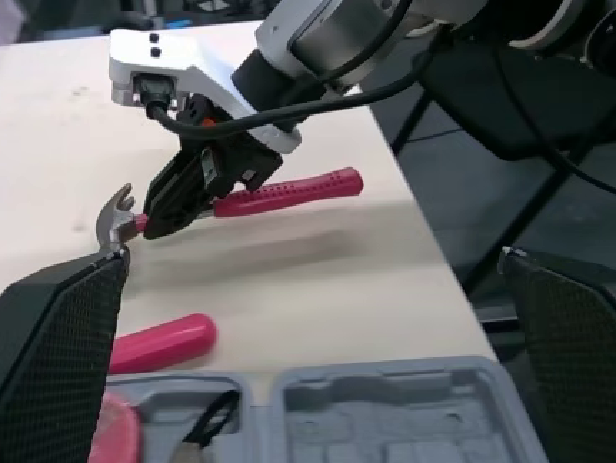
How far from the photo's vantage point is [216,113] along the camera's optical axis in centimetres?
31.3

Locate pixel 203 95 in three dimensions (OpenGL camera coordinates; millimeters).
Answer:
(-57, 74, -301)

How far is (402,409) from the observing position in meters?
0.278

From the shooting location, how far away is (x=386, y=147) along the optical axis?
45.5 cm

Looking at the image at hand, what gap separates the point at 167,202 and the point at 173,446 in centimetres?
14.6

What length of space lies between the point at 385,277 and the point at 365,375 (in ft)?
0.278

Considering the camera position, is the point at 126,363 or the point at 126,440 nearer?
the point at 126,440

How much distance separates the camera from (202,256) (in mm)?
365

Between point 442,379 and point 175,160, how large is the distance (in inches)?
7.67

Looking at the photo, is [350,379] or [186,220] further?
[186,220]

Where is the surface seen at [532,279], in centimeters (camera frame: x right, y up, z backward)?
(3.7, -0.8, -9.6)

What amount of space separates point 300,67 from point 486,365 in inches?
7.14

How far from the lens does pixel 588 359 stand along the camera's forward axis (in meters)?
0.079

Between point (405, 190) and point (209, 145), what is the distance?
0.158m

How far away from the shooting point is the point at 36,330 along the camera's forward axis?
0.066 meters

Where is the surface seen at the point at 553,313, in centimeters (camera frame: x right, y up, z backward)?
(3.7, -1.3, -8.9)

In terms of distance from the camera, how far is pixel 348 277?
1.154ft

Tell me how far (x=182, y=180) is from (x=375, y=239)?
0.131 metres

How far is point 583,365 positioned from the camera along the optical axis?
0.263 feet

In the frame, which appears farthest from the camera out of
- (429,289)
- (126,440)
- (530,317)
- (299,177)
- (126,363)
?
(299,177)

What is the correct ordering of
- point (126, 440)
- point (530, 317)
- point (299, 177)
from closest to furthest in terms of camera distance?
point (530, 317) < point (126, 440) < point (299, 177)

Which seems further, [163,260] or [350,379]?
[163,260]

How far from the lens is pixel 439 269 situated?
0.357 metres
